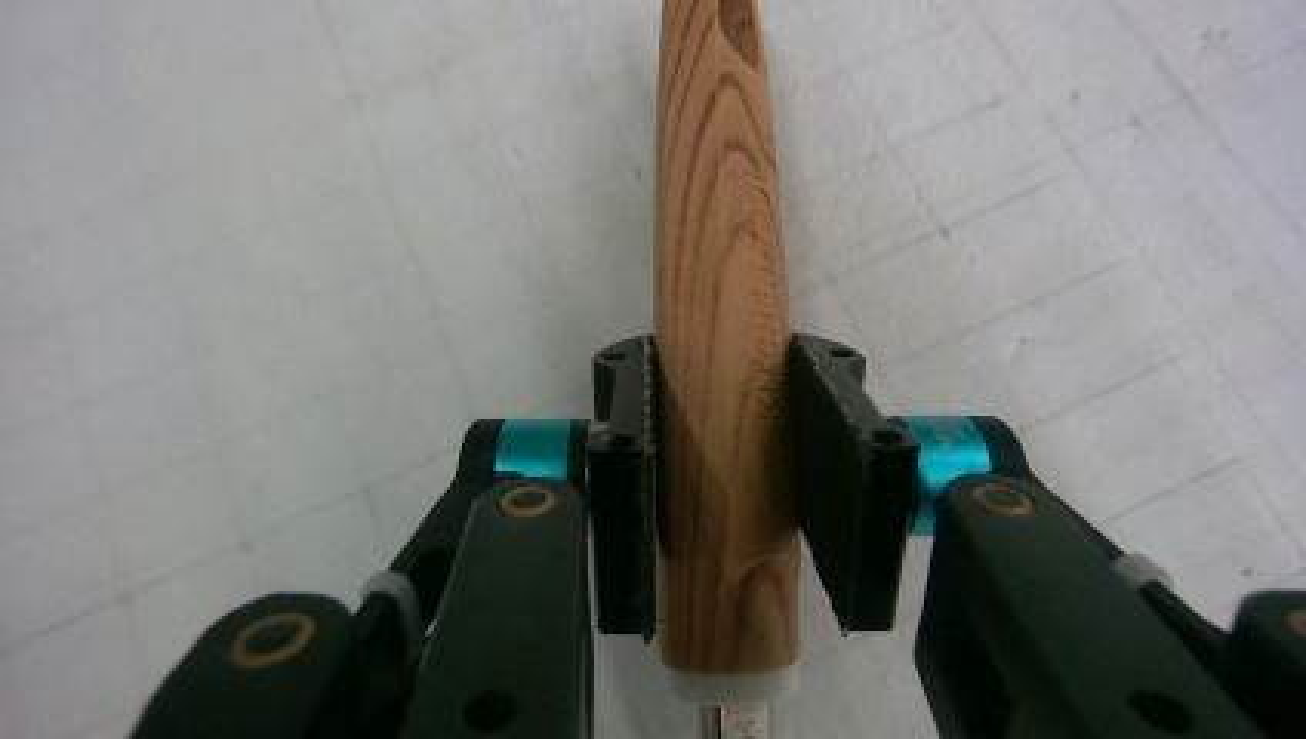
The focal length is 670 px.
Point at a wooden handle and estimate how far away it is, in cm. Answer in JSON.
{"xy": [722, 300], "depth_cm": 9.3}
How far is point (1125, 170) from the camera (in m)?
0.127
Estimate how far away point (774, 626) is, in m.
0.085
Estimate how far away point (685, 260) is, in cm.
9.7
